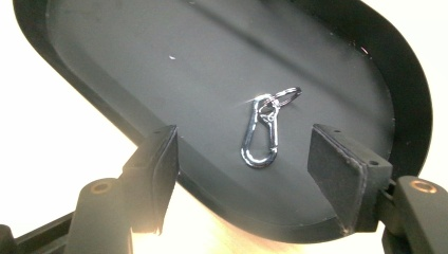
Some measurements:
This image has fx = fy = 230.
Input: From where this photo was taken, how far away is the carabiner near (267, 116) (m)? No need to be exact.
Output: 0.16 m from the camera.
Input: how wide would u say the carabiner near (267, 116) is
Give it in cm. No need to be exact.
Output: Around 2 cm, I'd say.
